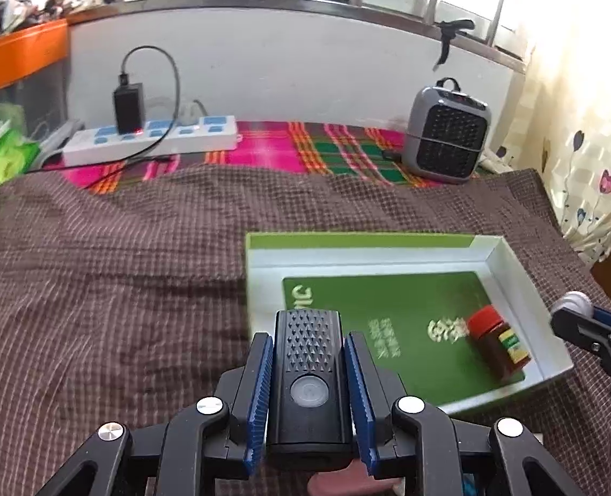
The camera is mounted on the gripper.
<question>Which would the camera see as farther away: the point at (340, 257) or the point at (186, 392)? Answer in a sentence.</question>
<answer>The point at (340, 257) lies farther out.</answer>
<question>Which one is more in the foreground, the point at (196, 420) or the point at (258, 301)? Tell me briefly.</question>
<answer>Going with the point at (196, 420).</answer>
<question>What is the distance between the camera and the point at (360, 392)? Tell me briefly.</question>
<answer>Roughly 8.1 cm.</answer>
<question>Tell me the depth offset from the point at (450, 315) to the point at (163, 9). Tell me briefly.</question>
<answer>Roughly 16.8 cm.</answer>
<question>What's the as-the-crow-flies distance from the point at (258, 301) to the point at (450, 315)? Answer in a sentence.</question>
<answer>I'd say 15.5 cm.</answer>
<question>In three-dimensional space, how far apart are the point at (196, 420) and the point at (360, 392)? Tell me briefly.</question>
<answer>Around 4.3 cm.</answer>
